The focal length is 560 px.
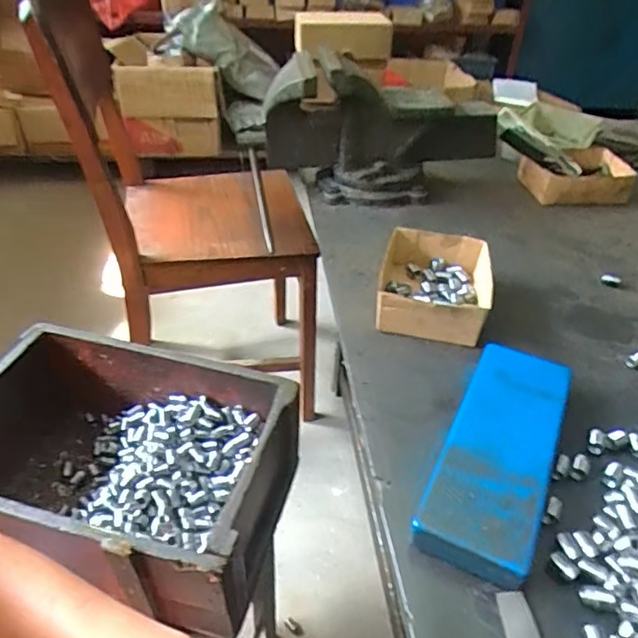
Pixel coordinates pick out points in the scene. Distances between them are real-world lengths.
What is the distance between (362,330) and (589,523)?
0.294 metres

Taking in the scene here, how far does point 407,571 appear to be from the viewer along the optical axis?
43.5 centimetres

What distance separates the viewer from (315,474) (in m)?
1.210

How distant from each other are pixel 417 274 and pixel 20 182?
2.022m

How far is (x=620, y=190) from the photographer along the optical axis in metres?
0.944

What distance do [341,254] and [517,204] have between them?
1.107ft

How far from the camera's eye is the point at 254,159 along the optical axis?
3.124 ft

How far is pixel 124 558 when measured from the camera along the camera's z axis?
47.7 cm

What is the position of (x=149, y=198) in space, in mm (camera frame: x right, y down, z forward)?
(-371, -263, 1226)

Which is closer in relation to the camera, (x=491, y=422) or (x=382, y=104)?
(x=491, y=422)

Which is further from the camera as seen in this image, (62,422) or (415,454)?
(62,422)

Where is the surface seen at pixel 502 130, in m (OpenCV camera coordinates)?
(0.297, -0.306, 0.909)

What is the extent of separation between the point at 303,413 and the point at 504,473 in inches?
34.02

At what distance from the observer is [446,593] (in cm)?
41.8

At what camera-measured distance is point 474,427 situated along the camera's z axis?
50.3 cm

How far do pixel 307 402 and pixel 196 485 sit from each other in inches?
26.34

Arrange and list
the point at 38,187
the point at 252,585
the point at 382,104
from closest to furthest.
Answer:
the point at 252,585
the point at 382,104
the point at 38,187

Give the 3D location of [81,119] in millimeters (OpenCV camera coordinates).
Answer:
(-347, -292, 821)

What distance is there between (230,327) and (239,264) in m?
0.632

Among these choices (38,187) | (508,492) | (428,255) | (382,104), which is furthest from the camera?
(38,187)

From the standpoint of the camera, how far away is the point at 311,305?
1.159m

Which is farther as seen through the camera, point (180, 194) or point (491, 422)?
point (180, 194)

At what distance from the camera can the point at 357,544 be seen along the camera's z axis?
42.86 inches
